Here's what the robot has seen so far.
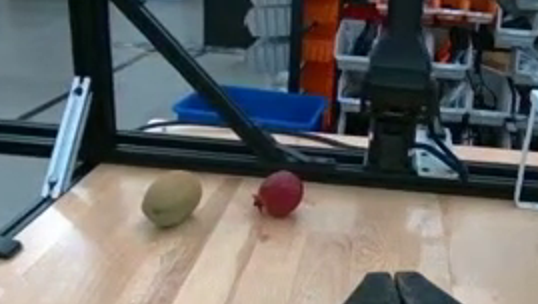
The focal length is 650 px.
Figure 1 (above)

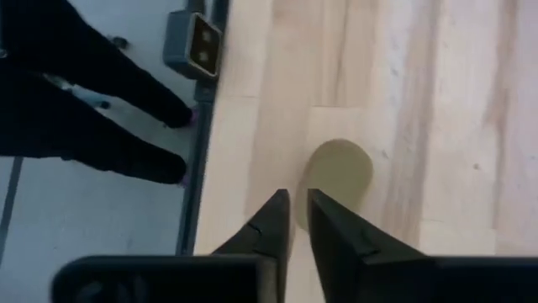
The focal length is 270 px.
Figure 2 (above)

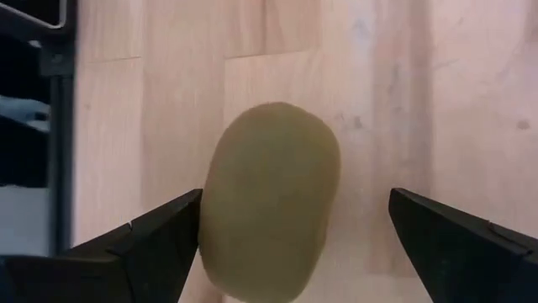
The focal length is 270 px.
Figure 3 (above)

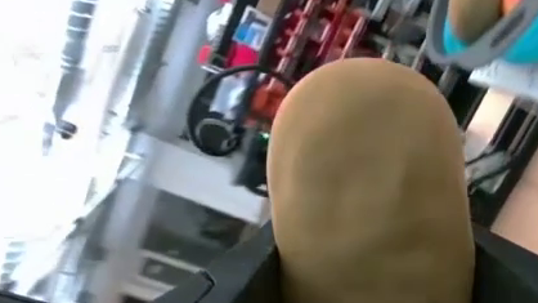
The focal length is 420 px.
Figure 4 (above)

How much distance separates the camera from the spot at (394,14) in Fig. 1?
0.709 m
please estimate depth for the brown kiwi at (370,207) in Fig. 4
0.082 m
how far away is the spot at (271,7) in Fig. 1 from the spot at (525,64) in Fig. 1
1.134 m
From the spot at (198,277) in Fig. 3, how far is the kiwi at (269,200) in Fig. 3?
0.079 m
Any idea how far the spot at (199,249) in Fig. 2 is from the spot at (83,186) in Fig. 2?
1.434 m
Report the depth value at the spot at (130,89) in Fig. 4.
4.268 m
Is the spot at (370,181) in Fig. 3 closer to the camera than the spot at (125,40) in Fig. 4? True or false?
true
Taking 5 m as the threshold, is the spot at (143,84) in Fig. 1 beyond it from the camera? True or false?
false
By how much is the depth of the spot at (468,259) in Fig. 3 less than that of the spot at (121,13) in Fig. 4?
3.979 m
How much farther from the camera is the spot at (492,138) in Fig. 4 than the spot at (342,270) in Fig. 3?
0.444 m
